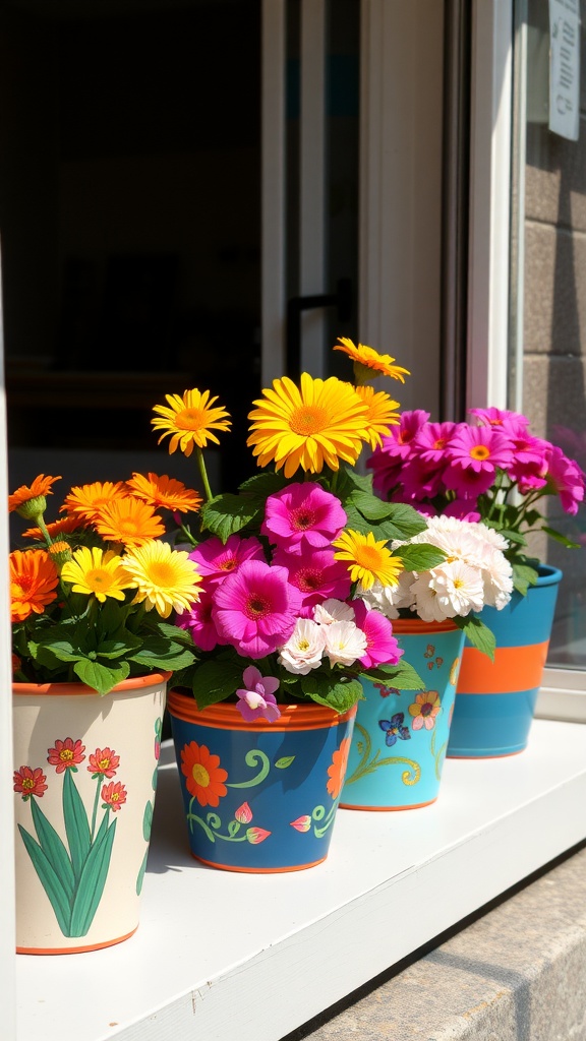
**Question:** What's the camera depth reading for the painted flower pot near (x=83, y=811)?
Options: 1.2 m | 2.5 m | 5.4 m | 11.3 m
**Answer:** 1.2 m

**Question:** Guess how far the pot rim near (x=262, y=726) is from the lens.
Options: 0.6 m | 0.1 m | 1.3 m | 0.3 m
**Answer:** 1.3 m

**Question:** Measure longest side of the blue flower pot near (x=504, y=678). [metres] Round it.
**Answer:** 0.2 m

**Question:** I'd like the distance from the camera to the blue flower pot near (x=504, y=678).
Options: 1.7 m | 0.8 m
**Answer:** 1.7 m

